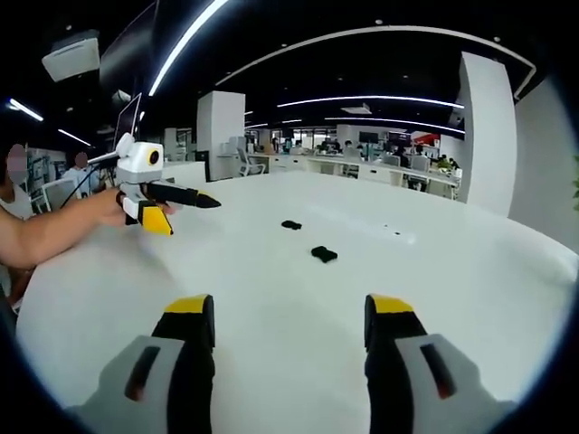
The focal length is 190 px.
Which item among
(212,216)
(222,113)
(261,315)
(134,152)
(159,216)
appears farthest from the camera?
(222,113)

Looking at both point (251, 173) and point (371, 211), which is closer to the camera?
point (371, 211)

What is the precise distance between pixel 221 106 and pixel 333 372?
528.2 cm

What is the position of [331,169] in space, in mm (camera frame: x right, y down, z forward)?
(718, -773, 3080)

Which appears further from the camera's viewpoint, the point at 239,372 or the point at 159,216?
the point at 159,216

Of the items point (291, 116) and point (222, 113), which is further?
point (291, 116)

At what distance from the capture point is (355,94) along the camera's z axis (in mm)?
3853

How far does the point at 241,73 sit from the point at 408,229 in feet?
14.861

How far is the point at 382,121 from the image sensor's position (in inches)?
178.14

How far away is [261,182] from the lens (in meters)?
0.711

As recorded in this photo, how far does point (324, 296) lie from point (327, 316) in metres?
0.025

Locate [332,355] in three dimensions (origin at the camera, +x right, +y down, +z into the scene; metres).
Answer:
(0.030, 0.098, 0.103)

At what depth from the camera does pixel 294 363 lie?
0.323ft

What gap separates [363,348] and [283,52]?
3778 millimetres

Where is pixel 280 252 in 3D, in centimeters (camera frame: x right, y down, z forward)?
(-1.1, 4.7, 23.9)

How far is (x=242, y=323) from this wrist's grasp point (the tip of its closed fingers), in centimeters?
5.8

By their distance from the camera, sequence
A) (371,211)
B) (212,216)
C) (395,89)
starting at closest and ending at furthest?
(212,216) < (371,211) < (395,89)

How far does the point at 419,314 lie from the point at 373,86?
15.387ft

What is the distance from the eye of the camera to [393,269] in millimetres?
195

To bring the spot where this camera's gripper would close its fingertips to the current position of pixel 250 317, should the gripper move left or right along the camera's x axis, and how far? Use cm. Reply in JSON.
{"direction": "left", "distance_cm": 4.3}

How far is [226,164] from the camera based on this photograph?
4521 mm

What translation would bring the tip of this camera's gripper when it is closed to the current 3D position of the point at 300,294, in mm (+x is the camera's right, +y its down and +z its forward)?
(0, 19, 40)

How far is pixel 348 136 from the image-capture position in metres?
4.622

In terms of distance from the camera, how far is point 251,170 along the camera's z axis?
3256 millimetres

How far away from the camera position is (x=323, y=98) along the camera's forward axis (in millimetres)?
4301

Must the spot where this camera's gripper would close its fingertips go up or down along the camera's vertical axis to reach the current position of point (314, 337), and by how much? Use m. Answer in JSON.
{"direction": "down", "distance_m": 0.036}

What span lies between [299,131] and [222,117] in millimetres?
2167
